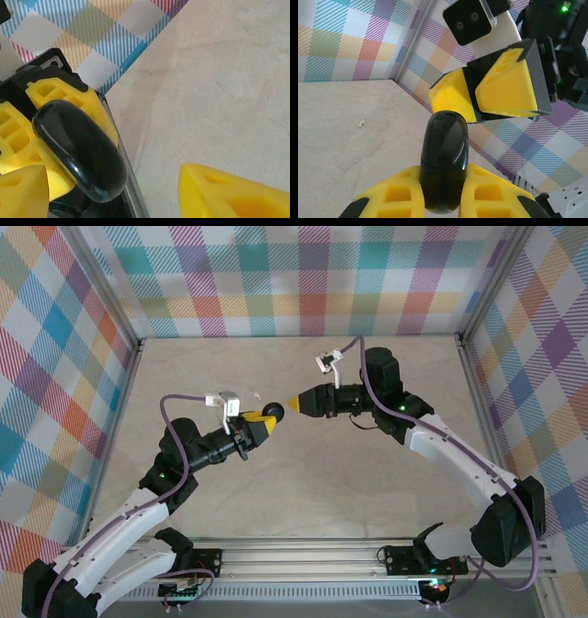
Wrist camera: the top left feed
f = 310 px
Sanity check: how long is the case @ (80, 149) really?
Roughly 4.5 centimeters.
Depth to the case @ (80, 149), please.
Roughly 11.4 centimeters.
